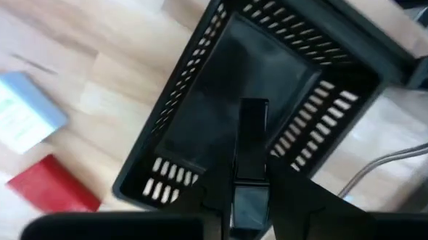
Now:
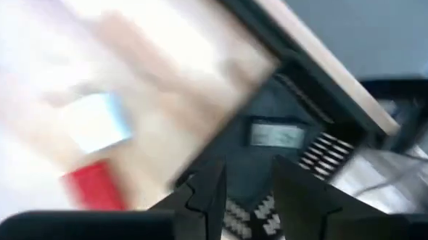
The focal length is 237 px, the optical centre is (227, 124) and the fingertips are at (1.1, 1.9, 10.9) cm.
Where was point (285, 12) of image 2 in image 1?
out of view
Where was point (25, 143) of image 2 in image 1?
out of view
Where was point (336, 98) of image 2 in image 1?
[331, 33]
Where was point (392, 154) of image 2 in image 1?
[426, 93]
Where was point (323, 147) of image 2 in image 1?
[320, 101]
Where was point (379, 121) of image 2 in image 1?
[406, 41]
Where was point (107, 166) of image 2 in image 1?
[57, 162]
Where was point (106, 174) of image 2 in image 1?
[60, 171]
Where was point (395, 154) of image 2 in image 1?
out of view
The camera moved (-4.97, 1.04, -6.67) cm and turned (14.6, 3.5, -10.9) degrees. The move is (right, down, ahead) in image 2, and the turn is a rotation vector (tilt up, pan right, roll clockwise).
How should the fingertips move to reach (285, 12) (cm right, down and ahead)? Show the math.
In image 1: out of view, so can't triangulate
Depth by eye: about 23.3 cm
Right of the camera = (x - centre x) * depth / focal length = (285 - 227) * 23.3 / 237 = 5.7 cm
Down from the camera = (y - centre y) * depth / focal length = (12 - 124) * 23.3 / 237 = -11.0 cm
From the fingertips = (right, down, depth) - fingertips = (5.7, -11.0, 23.3) - (1.1, 1.9, 10.9) = (4.6, -12.9, 12.4) cm
If I closed now, would that point be between the fingertips? no
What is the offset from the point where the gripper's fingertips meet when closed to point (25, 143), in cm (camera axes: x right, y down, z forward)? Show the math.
In image 1: out of view, so can't triangulate
Depth by eye: about 23.5 cm
Right of the camera: about -20.3 cm
Down from the camera: about 2.0 cm
From the fingertips = (right, down, depth) - fingertips = (-20.3, 2.0, 23.5) - (1.1, 1.9, 10.9) = (-21.4, 0.1, 12.6) cm
If I closed now, would that point be between the fingertips? no
